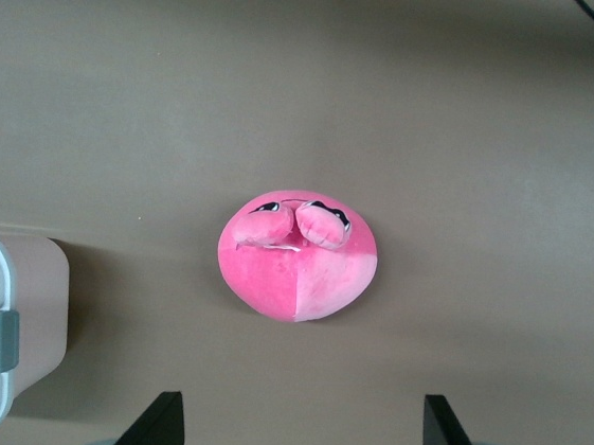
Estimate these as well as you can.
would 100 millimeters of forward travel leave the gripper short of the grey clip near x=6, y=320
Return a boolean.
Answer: True
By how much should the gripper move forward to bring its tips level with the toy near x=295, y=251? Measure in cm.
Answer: 26.3
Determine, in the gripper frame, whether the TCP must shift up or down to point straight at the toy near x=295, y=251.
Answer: up
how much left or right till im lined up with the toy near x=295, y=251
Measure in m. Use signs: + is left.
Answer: +0.027
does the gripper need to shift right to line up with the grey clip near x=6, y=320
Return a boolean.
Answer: False
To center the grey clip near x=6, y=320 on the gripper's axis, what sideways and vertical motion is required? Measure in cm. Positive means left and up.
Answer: +31.5, -3.3
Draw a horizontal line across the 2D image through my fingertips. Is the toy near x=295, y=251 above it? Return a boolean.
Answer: True
